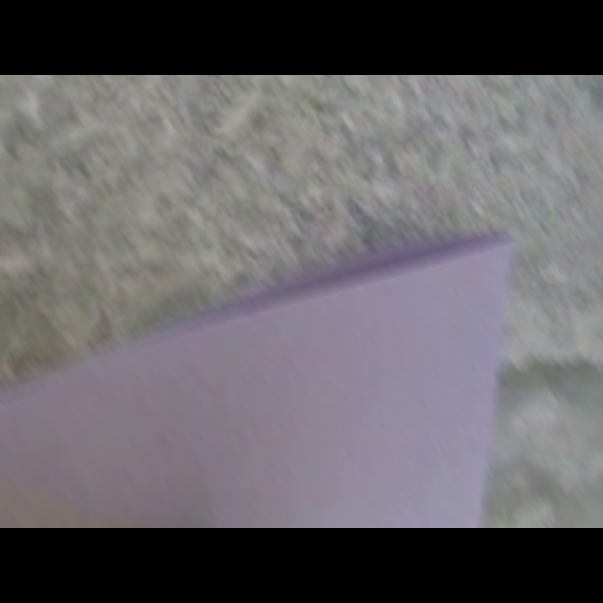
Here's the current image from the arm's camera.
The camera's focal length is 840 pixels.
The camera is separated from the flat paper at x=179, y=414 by 86 millimetres.
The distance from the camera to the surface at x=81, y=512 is 82 millimetres.
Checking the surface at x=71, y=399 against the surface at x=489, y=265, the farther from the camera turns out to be the surface at x=489, y=265.
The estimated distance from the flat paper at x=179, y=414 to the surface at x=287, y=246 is 21 millimetres.
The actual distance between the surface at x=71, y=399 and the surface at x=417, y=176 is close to 49 millimetres.
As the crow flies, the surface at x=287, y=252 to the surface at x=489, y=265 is 37 millimetres.
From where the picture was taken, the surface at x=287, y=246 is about 90 millimetres away.
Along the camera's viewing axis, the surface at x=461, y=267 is 113 millimetres out.
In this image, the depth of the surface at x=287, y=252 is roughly 90 millimetres.
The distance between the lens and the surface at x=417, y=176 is 101 millimetres.
